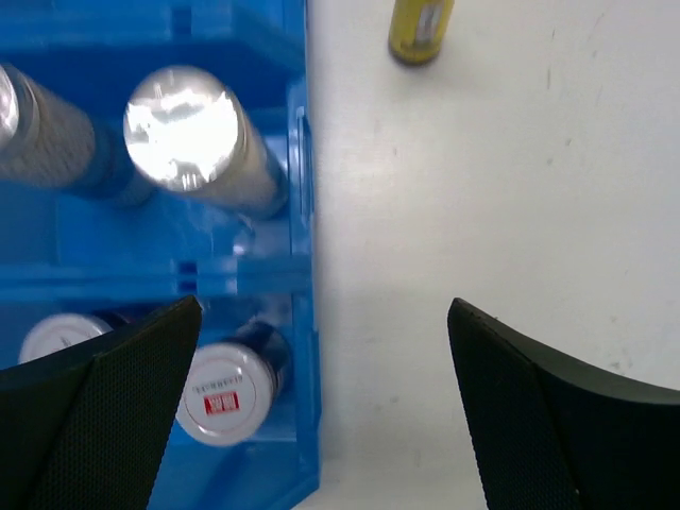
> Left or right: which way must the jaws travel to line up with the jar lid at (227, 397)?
Left
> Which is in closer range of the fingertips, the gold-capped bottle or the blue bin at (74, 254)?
The gold-capped bottle
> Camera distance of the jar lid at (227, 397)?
24.8cm
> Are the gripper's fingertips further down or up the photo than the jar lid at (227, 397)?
Up
